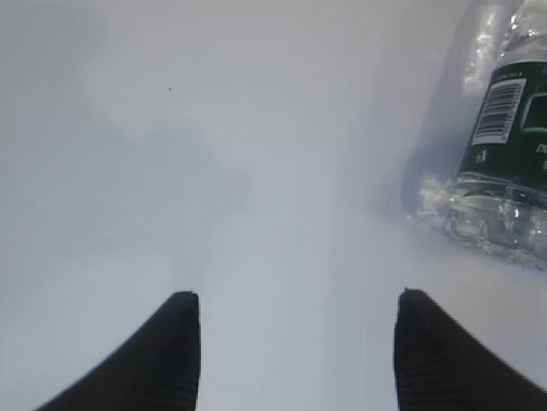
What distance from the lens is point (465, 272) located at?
10.92 inches

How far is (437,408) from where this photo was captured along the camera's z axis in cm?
9.2

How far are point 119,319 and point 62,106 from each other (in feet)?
0.42

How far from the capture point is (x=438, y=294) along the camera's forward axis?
278mm

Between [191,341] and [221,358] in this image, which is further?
[221,358]

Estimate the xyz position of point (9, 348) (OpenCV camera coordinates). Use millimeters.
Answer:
(-145, 78, 301)

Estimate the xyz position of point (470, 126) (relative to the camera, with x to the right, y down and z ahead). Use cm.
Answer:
(10.7, -4.3, 28.6)

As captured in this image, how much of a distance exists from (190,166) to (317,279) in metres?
0.10

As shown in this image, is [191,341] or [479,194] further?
[479,194]

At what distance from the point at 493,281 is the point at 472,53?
0.408 ft

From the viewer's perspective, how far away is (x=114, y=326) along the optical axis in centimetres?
29.6

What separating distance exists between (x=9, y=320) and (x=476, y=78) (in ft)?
0.95

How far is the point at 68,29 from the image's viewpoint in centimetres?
31.9

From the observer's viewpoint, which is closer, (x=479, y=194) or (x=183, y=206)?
(x=479, y=194)

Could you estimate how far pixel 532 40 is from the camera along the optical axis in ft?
0.80

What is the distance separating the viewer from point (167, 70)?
0.31m

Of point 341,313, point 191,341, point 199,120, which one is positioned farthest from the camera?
point 199,120

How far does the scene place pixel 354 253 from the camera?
0.28m

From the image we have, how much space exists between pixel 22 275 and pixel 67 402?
253 millimetres

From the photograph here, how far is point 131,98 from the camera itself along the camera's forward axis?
1.016 ft

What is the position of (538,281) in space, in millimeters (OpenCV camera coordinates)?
(136, 39, 272)

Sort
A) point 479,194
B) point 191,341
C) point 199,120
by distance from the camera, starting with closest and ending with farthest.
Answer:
point 191,341, point 479,194, point 199,120

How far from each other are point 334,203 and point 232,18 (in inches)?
4.86
